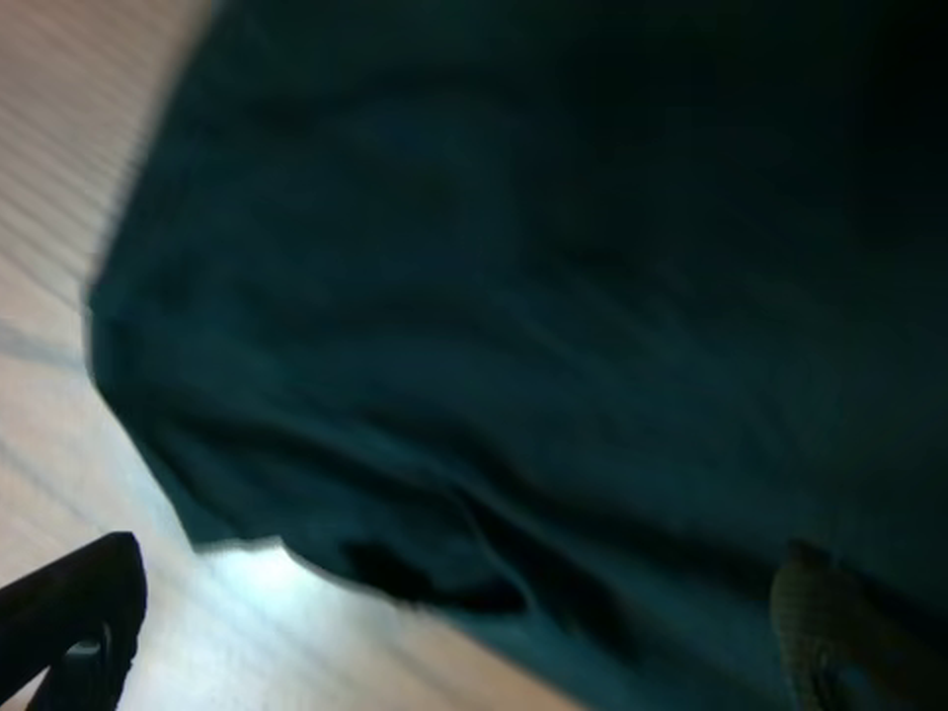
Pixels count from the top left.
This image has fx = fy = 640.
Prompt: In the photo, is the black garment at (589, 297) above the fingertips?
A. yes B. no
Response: A

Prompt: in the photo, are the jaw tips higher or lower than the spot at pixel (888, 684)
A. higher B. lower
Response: A

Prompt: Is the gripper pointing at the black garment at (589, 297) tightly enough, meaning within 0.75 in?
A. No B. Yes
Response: A

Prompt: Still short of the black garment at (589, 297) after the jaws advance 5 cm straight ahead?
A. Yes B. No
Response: A

